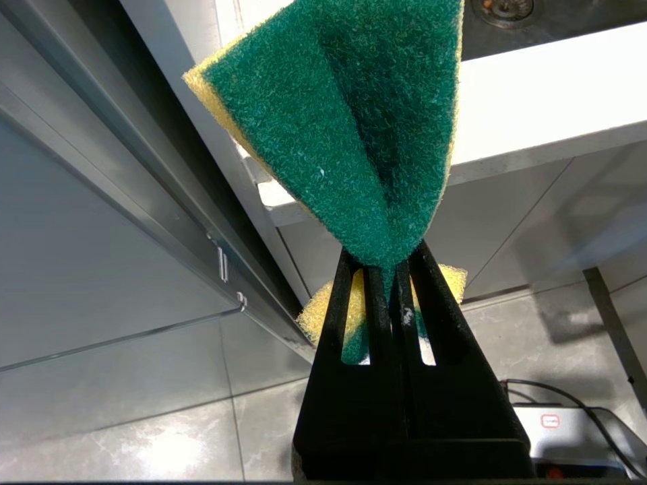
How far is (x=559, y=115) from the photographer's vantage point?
365 millimetres

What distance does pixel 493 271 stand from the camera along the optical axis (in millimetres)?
828

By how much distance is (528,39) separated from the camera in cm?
67.3

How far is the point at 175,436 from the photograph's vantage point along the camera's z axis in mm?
1086

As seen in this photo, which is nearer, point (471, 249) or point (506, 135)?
point (506, 135)

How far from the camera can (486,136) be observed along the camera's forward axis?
0.363m

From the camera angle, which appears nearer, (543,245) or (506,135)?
(506,135)

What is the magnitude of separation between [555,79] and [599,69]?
0.139 ft

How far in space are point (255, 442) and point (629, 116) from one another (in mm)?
1014

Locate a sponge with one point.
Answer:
[347, 127]

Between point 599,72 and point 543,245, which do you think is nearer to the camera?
point 599,72

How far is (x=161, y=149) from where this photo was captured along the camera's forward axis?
0.255 metres

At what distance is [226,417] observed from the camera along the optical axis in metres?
1.091

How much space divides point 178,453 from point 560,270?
998mm

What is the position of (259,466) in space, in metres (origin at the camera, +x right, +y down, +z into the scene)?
(-0.153, 0.536, 1.042)

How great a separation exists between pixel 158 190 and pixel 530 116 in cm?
30.4

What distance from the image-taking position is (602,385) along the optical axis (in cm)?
96.9

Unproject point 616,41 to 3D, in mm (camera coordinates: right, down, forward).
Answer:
(269, -185, 386)
